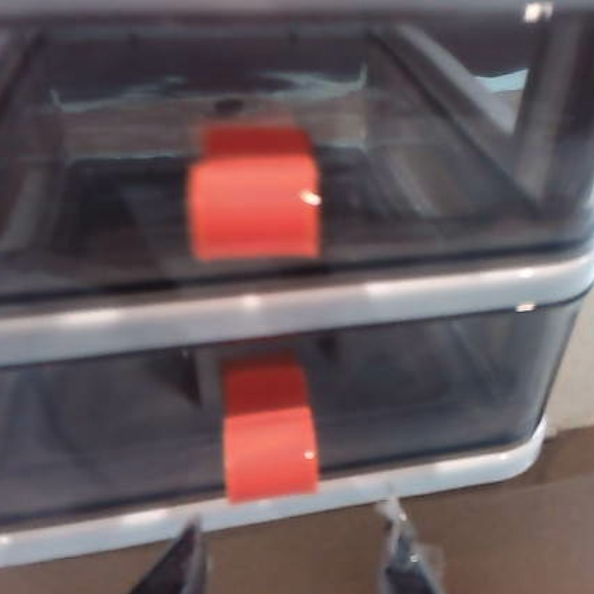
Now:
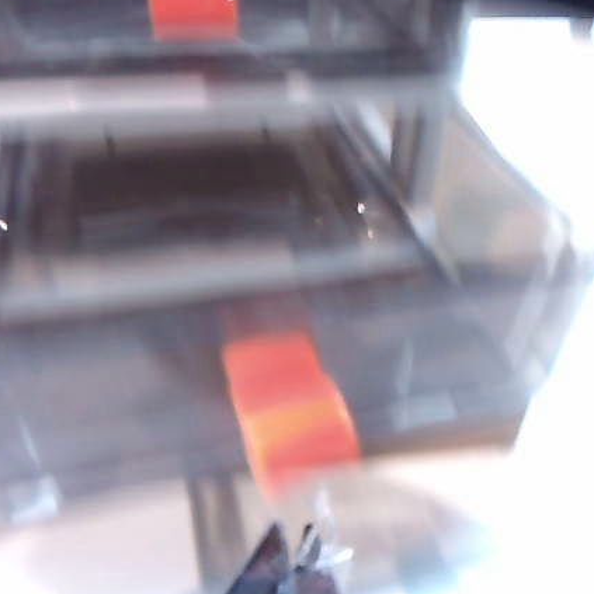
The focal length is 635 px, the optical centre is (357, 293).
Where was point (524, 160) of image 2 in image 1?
hidden
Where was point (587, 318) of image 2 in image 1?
out of view
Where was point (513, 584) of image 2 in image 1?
out of view
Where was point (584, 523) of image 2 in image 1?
out of view
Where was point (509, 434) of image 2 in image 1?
out of view
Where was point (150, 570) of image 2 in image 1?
out of view
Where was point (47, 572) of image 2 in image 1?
out of view
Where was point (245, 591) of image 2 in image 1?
on the gripper
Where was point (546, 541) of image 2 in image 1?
out of view
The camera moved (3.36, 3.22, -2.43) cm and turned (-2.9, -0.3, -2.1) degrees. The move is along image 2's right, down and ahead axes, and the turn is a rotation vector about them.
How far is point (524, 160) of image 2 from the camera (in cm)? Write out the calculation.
Match in image 1: hidden, so can't triangulate
Estimated depth ≈ 45.6 cm
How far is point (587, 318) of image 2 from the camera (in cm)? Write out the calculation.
Match in image 1: out of view, so can't triangulate
Estimated depth ≈ 31.7 cm
